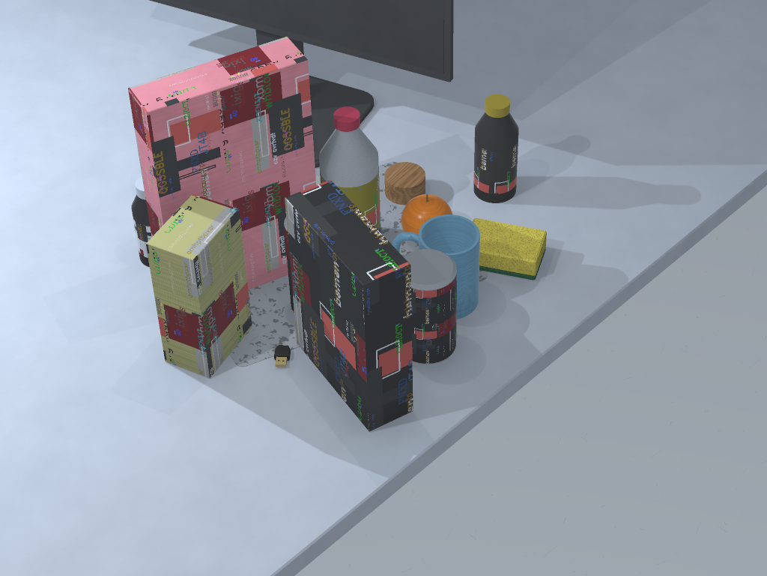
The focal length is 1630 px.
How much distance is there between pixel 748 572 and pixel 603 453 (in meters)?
0.300

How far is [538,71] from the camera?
2.239 m

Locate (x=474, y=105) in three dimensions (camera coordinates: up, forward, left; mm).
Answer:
(244, 2187, -122)

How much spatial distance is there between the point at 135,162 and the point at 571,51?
626 millimetres

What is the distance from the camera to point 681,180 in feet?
6.768

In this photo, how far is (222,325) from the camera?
5.957 ft

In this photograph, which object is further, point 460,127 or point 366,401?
point 460,127

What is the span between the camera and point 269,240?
1.899 meters

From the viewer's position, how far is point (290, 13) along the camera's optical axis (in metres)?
2.051

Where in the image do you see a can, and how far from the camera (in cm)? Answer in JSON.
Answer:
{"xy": [433, 305], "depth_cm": 177.1}

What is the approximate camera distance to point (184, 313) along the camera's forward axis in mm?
1772

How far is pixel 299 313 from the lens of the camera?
71.51 inches

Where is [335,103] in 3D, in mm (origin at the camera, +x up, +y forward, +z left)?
(246, 2181, 64)

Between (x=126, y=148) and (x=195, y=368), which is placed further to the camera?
(x=126, y=148)

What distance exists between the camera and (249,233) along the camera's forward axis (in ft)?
6.156

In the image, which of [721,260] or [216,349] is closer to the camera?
[216,349]

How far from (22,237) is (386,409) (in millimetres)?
550

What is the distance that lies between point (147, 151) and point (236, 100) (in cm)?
11.0
